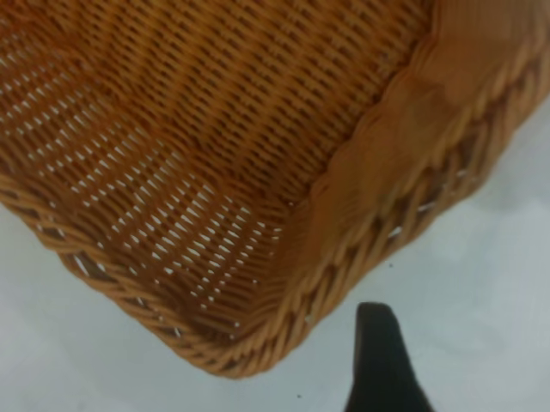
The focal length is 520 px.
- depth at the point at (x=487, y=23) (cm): 16.4
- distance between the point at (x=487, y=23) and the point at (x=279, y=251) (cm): 12.5
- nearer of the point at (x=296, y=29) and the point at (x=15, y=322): point at (x=296, y=29)
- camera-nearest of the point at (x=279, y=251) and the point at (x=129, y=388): point at (x=279, y=251)
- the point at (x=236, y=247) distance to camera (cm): 24.7
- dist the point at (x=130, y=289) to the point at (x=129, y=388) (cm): 19.7
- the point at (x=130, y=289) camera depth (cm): 21.5
